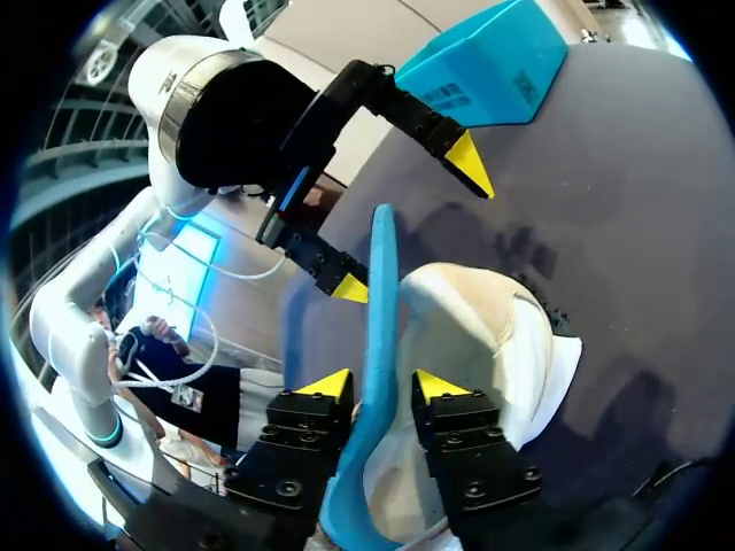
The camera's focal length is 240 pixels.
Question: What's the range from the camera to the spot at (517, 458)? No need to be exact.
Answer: 2 in

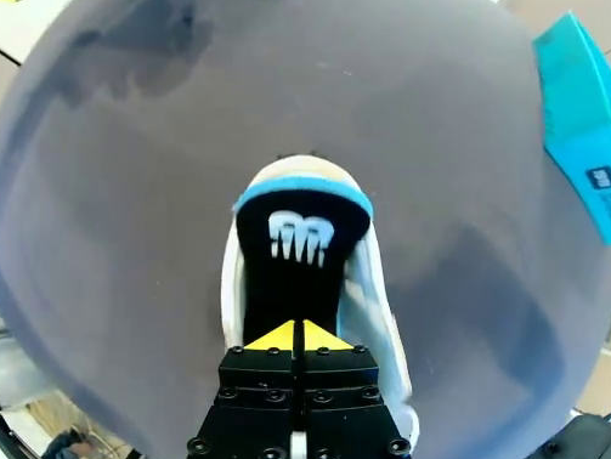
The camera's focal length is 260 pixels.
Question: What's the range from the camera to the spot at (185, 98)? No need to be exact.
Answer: 8 in

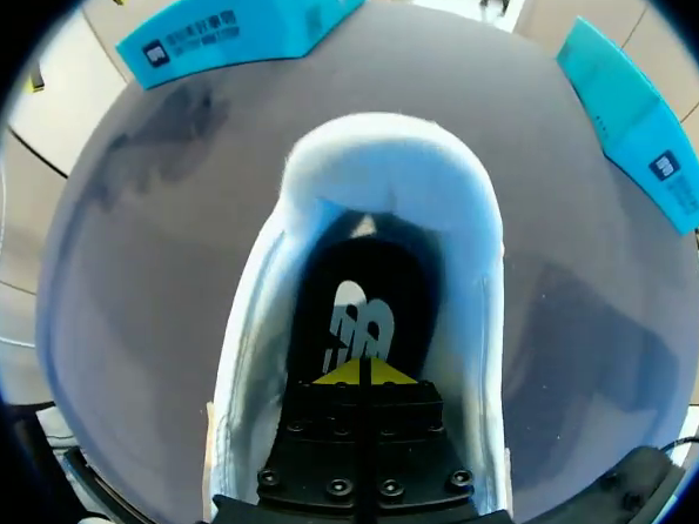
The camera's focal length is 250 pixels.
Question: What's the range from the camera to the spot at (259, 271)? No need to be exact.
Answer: 3 in

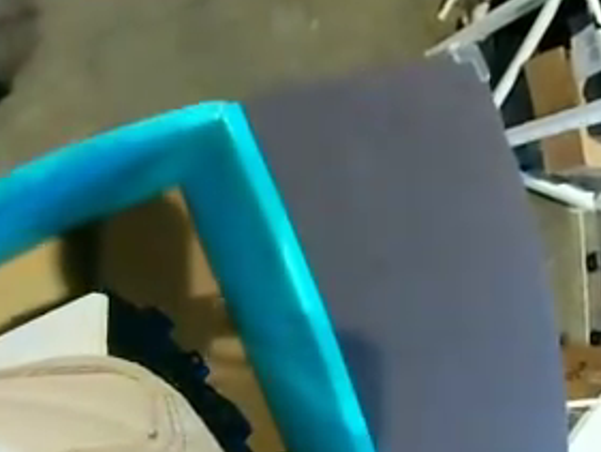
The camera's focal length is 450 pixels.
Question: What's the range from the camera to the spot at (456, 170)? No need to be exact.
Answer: 15 in

